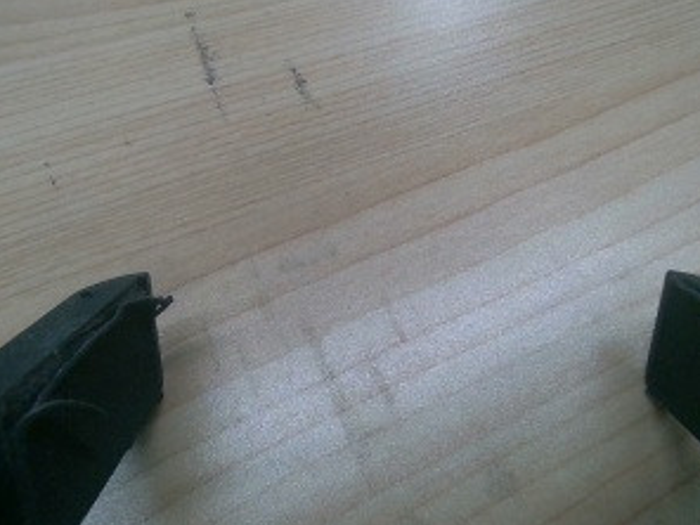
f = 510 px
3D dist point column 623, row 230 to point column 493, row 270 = 3.3 centimeters.
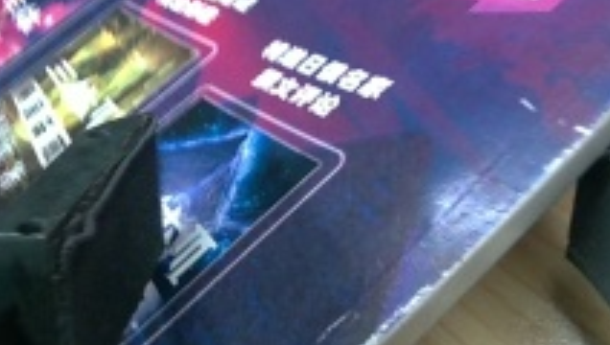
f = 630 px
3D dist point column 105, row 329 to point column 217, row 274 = 1.6 centimeters.
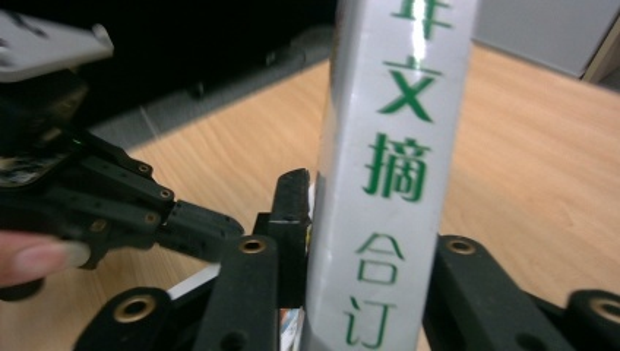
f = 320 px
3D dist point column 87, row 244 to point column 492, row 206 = 26.1 centimeters.
